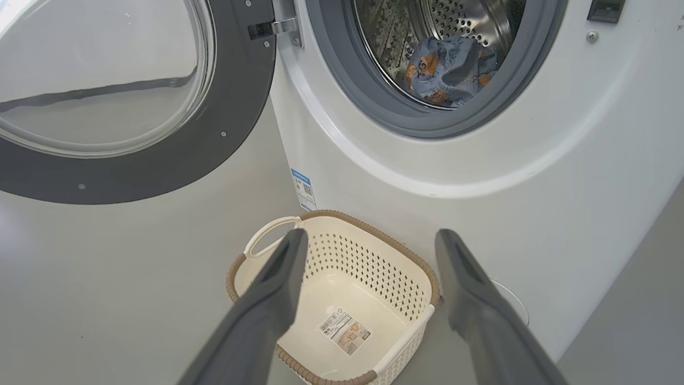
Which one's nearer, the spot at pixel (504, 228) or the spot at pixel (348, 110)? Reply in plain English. I'd say the spot at pixel (504, 228).
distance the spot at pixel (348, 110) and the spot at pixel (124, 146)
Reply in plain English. Best guess: 30.4 cm.
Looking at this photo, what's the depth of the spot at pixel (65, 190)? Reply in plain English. About 42.6 cm from the camera.
